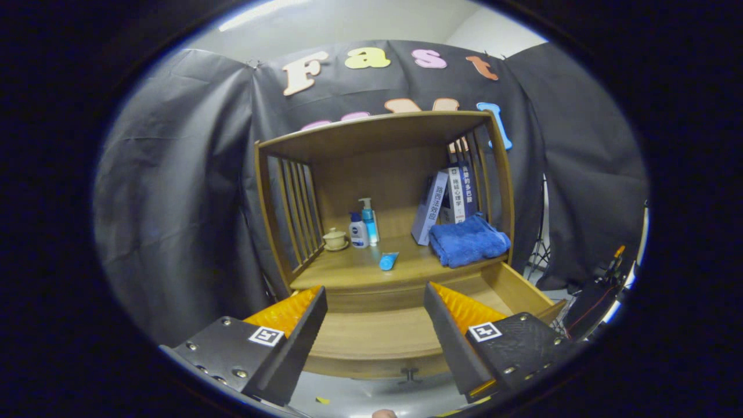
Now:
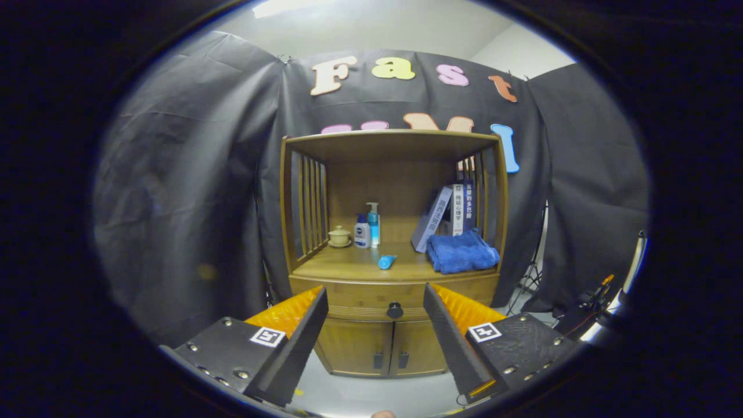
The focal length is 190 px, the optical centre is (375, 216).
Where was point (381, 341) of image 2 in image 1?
hidden
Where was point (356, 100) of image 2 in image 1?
[332, 94]
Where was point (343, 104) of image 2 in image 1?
[320, 100]
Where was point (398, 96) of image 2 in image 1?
[376, 84]
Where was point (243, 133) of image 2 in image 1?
[218, 145]
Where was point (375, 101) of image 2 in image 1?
[353, 93]
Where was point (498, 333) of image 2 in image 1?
on the gripper
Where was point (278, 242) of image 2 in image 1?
[274, 252]
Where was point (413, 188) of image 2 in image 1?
[405, 177]
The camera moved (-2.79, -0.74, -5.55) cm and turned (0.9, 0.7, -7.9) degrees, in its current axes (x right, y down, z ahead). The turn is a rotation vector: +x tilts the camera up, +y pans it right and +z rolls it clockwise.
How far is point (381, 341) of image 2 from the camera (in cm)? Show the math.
Match in image 1: hidden, so can't triangulate
Depth ~ 44.3 cm
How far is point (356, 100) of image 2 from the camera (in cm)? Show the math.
Match in image 1: (332, 94)
Lens distortion: too large to triangulate
Depth ~ 74.0 cm
